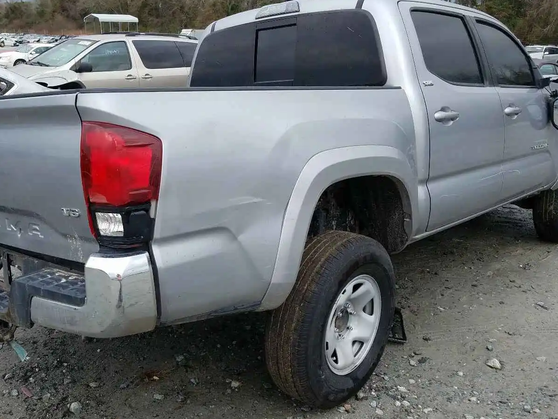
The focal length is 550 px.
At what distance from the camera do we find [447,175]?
3345 mm

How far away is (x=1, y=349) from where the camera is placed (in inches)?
126

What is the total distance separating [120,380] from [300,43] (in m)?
2.25

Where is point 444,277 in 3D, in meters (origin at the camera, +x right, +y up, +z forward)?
(1.29, -0.53, 4.40)

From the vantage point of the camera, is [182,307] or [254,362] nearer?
[182,307]

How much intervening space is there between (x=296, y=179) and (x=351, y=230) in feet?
3.48

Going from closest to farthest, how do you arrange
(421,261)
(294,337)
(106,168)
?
(106,168) < (294,337) < (421,261)

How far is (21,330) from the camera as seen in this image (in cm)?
345

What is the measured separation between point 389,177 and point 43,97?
179 centimetres

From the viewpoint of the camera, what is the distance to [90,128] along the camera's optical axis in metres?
1.83

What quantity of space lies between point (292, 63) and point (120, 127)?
1.87 m

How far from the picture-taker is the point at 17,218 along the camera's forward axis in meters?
2.18

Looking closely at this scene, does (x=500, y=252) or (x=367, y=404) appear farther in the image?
(x=500, y=252)

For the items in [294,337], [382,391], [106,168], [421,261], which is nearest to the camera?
[106,168]

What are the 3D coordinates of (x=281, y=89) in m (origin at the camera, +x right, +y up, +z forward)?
(0.01, 0.51, 2.35)

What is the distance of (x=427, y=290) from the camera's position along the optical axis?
4.15m

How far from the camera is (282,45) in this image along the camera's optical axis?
353 centimetres

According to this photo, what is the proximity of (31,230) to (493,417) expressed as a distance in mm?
2269

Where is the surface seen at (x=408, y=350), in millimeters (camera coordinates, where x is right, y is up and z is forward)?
(757, -828, 3278)

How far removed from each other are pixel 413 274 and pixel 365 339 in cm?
179

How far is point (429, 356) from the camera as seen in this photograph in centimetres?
322

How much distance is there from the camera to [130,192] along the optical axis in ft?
5.98
